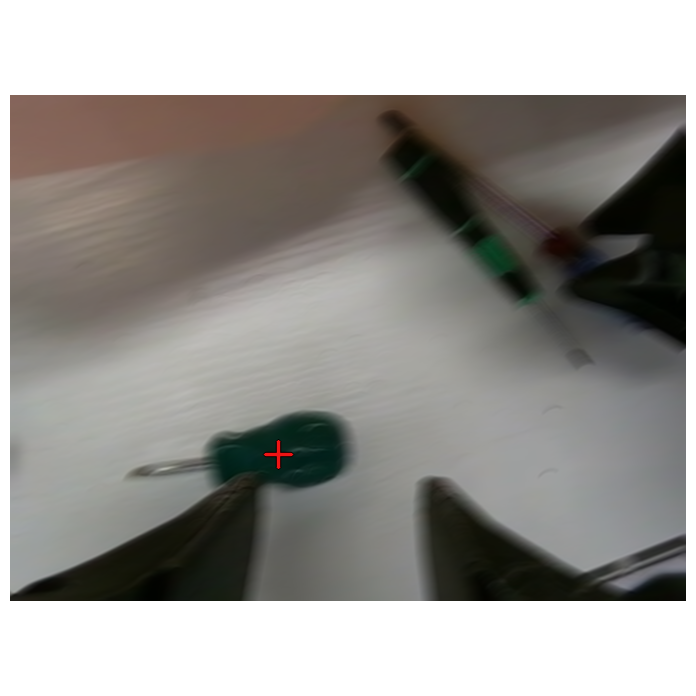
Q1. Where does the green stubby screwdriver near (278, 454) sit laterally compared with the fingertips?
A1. left by 3.0 cm

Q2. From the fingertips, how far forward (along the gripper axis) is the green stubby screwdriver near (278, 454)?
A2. about 6.1 cm

